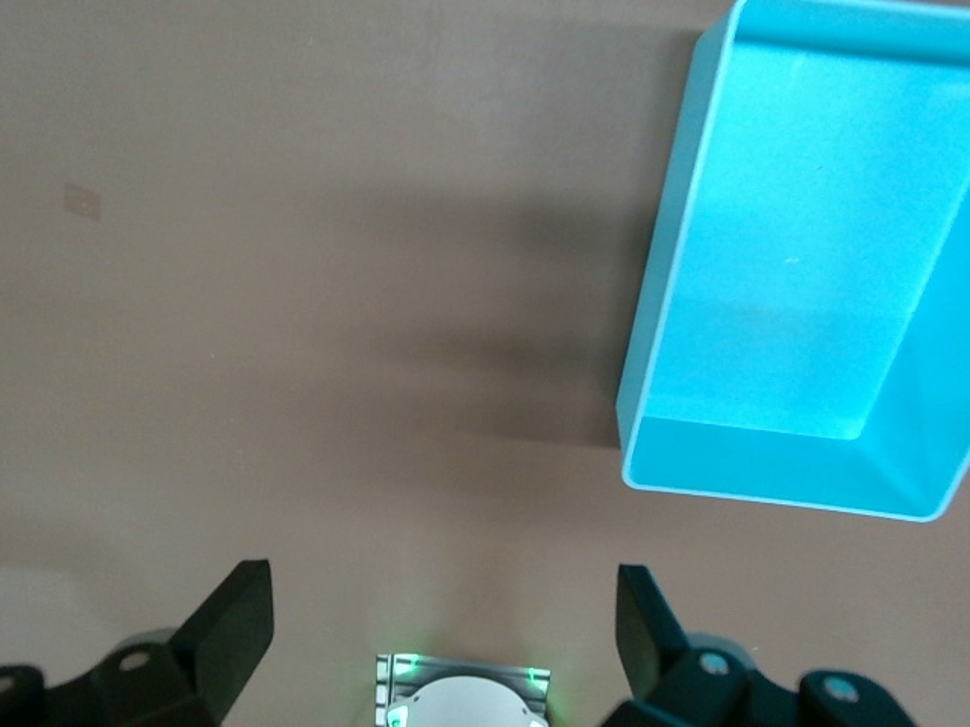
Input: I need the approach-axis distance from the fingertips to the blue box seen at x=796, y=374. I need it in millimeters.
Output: 335 millimeters.
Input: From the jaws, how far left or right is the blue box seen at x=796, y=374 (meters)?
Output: 0.28 meters to the right.
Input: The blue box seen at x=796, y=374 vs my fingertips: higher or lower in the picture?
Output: Higher.
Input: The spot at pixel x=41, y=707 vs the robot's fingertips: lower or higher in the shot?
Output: Lower.
